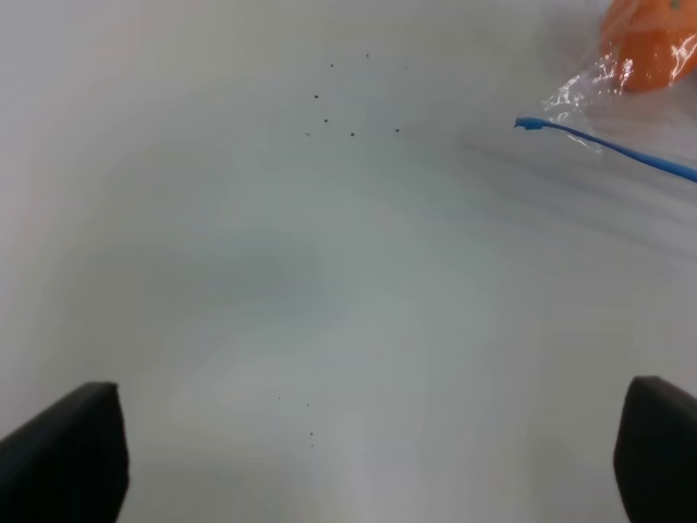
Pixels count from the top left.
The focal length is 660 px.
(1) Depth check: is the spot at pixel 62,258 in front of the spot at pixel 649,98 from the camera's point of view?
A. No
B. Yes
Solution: B
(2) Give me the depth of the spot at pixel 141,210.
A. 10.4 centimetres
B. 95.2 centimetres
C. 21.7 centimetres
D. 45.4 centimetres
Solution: D
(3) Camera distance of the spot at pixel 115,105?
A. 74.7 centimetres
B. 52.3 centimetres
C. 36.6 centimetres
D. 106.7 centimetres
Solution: B
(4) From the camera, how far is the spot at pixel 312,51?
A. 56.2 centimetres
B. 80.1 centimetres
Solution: A
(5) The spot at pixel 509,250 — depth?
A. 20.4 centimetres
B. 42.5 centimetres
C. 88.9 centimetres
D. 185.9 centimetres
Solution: B
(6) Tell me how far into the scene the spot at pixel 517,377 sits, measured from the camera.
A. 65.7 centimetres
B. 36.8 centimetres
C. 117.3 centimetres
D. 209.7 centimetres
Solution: B
